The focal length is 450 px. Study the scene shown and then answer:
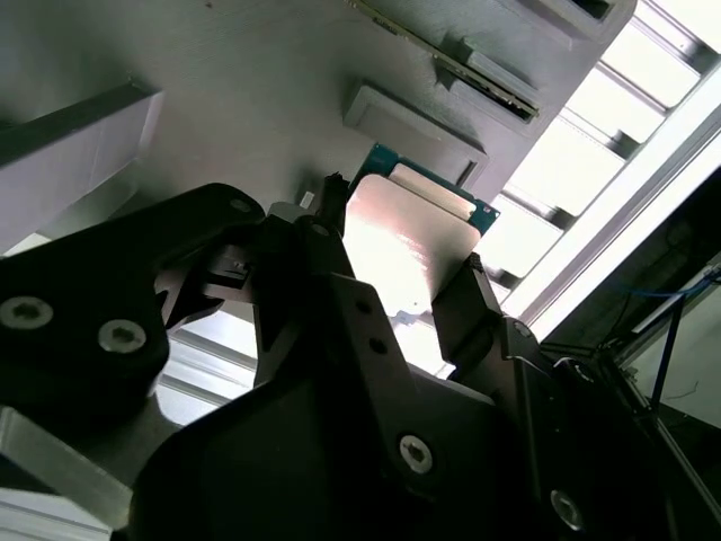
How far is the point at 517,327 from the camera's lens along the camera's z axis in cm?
12.3

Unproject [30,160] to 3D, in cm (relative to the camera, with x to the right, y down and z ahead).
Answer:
(-8.3, -2.7, 11.1)

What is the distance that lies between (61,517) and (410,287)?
0.38m

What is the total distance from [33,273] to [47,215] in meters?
0.08

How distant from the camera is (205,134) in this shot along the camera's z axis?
0.602ft

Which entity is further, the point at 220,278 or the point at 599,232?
the point at 599,232

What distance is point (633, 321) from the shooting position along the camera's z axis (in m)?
1.16

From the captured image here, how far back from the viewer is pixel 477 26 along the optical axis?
0.527 ft

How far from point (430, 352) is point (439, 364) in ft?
0.04

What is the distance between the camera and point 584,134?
0.19 m

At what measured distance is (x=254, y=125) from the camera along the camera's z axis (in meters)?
0.18

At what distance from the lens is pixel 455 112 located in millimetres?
176

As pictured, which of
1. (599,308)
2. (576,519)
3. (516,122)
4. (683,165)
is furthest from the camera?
(599,308)

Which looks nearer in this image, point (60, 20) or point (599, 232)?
point (60, 20)

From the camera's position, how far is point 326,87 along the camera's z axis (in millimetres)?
173

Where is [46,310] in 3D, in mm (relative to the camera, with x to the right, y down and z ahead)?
(-45, 6, 64)

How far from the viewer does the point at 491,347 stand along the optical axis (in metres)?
0.12

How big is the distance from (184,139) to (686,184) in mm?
221

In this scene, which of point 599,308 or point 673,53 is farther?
point 599,308

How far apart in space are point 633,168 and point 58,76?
242mm

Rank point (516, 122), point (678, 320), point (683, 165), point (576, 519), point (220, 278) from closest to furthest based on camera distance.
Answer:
point (576, 519), point (220, 278), point (516, 122), point (683, 165), point (678, 320)

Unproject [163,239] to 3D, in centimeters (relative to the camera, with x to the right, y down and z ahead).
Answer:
(-3.9, -0.6, 8.8)

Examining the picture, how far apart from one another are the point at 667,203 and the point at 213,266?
0.668 feet
